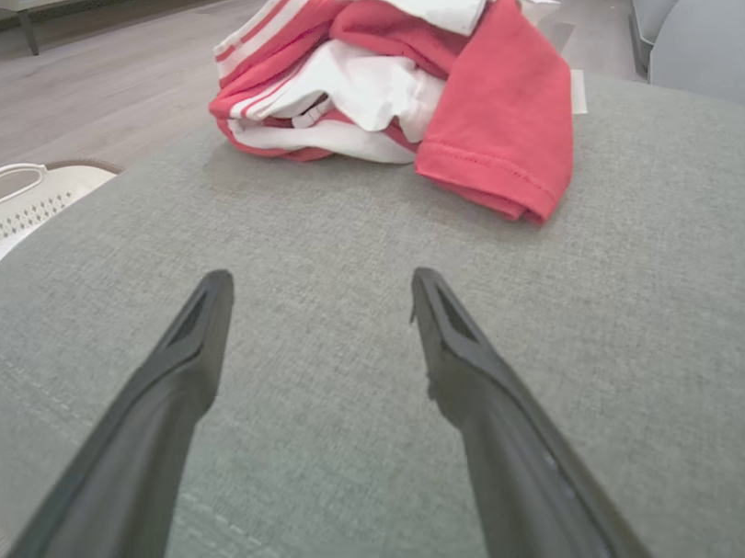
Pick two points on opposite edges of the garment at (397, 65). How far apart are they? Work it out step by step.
True size ~ 18.3 cm
Edges: (243, 27), (570, 108)
Apparent size = sqrt((570 - 243)**2 + (108 - 27)**2) = 337 px
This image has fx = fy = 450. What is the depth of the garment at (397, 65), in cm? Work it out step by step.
Depth = focal length * true size / apparent size = 450 * 18.3 / 337 = 24.4 cm
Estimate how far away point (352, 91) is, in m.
0.23
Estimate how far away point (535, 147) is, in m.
0.21
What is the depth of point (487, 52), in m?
0.21
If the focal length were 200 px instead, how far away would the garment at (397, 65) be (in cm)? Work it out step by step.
Depth = focal length * true size / apparent size = 200 * 18.3 / 337 = 10.9 cm
